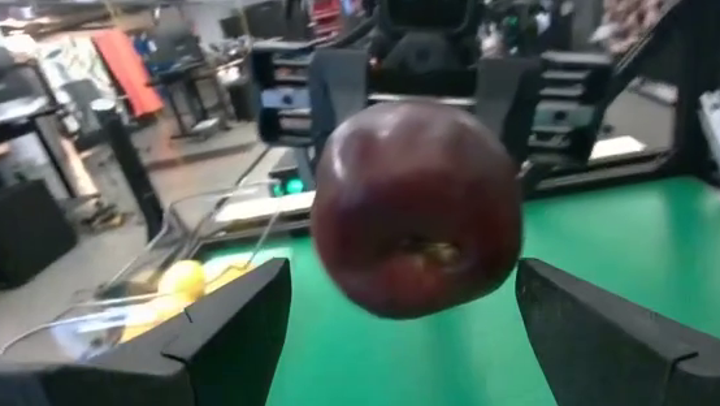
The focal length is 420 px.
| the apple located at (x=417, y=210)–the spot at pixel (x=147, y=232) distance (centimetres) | 334.3 |
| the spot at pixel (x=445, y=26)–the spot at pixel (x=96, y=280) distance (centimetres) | 309.3 |
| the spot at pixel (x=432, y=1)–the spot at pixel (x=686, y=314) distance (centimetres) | 34.8 |
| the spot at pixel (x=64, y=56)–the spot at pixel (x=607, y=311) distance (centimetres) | 537.1 |
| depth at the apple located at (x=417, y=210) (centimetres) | 9.9 |
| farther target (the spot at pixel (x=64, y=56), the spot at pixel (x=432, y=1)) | spot at pixel (x=64, y=56) |
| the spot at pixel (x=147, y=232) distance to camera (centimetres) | 305.7 |
